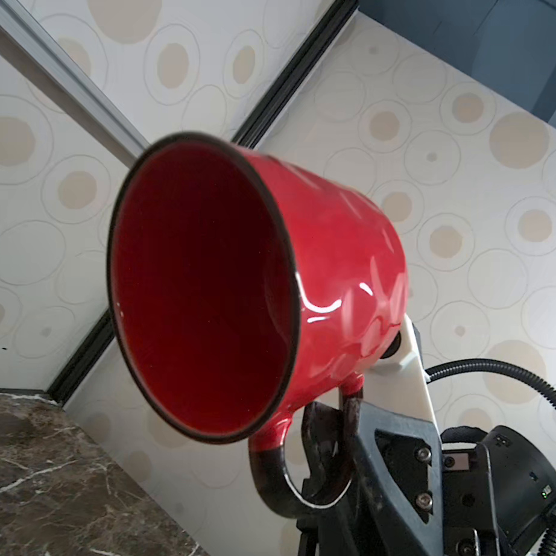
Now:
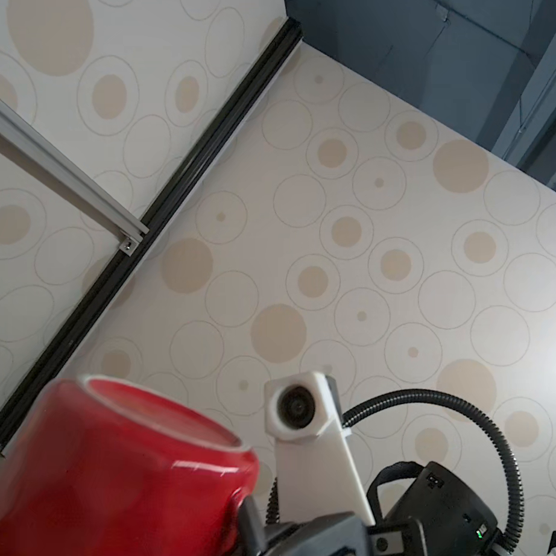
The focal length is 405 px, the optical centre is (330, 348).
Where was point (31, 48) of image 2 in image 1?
[105, 15]
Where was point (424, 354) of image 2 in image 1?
[472, 333]
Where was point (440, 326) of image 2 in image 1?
[489, 305]
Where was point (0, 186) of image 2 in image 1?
[72, 151]
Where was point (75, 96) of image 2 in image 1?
[141, 64]
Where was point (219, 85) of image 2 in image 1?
[275, 56]
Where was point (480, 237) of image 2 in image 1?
[536, 215]
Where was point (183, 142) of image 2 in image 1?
[237, 113]
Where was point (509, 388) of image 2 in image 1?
out of view
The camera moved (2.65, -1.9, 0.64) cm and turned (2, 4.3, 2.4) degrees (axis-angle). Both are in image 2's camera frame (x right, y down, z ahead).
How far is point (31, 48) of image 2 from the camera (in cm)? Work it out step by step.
In image 1: (105, 15)
Lens distortion: small, but non-square pixels can throw off triangulation
Estimated depth: about 47.0 cm
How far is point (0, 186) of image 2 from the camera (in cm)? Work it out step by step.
In image 1: (72, 151)
Lens distortion: small, but non-square pixels can throw off triangulation
Estimated depth: about 52.6 cm
